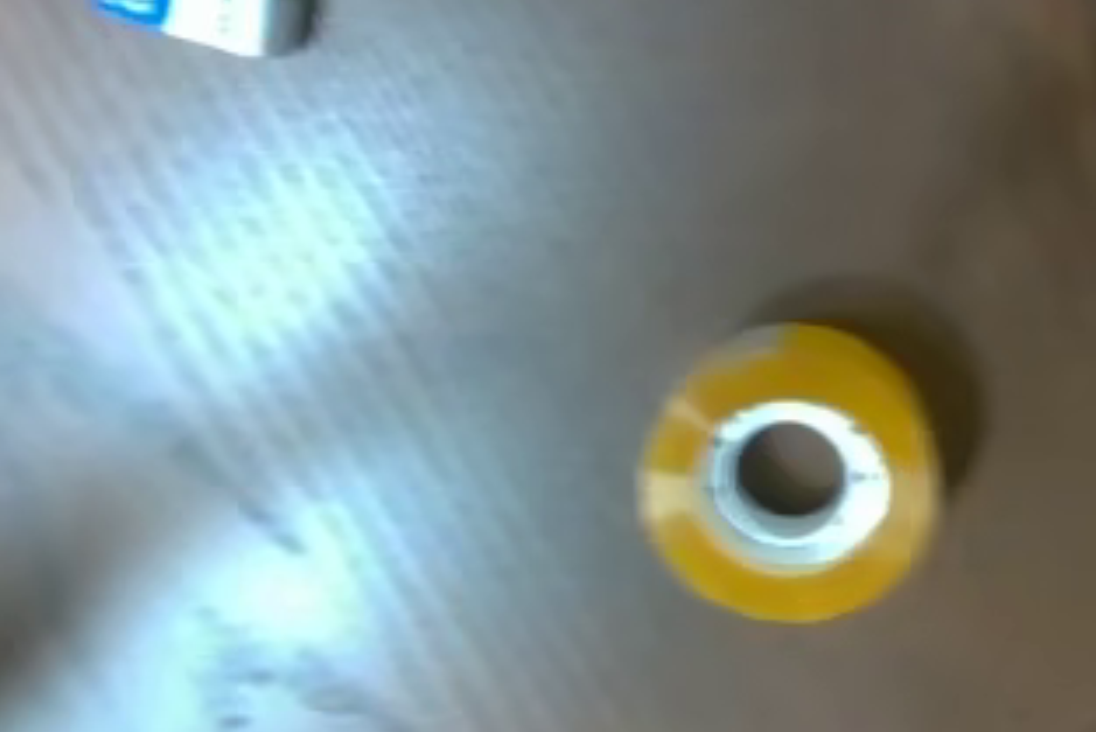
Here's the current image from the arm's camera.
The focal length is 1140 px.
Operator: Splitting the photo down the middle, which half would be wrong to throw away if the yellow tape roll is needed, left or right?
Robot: right
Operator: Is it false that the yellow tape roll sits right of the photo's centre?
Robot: no
